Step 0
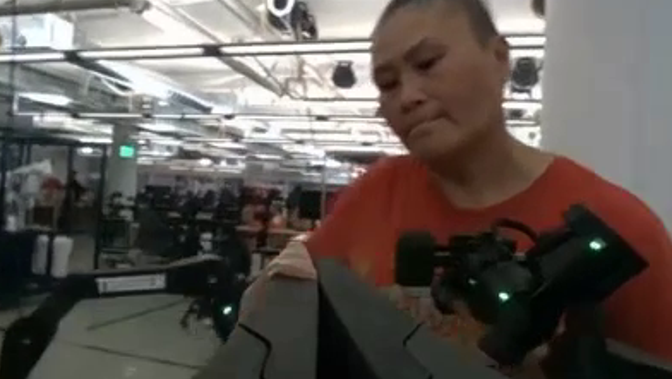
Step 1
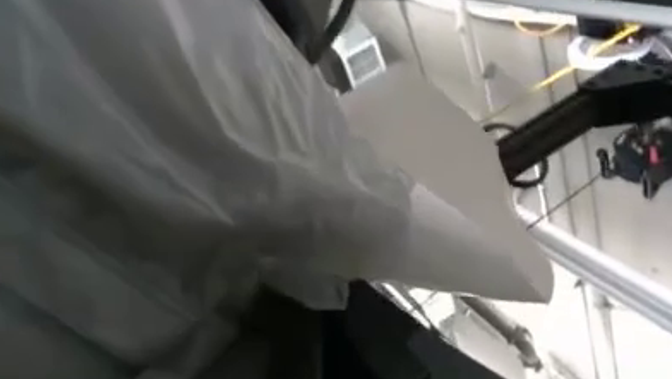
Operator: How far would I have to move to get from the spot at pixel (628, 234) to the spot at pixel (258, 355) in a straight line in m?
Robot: ~3.40 m
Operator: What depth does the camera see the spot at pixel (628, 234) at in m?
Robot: ~3.10 m
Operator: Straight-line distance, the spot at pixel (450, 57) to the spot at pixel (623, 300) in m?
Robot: ~1.72 m
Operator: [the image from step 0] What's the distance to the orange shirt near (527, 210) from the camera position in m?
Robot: ~0.61 m
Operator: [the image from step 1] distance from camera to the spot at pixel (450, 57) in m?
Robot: ~3.65 m
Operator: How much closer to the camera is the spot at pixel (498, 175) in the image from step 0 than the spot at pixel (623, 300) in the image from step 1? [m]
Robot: 2.24 m
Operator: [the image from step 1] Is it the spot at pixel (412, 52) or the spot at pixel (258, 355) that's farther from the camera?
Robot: the spot at pixel (412, 52)
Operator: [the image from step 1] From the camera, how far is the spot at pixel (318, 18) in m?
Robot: ~0.22 m
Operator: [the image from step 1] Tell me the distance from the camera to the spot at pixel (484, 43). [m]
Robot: ~3.28 m
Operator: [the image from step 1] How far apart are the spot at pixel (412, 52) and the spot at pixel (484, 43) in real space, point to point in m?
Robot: ~0.82 m
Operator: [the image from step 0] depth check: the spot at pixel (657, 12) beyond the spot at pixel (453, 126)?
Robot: yes
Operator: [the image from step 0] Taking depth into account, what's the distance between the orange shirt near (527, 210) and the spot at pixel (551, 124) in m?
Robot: ~2.06 m
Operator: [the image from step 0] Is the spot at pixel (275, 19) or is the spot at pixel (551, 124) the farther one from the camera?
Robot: the spot at pixel (275, 19)
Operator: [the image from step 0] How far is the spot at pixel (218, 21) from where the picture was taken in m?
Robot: ~4.83 m
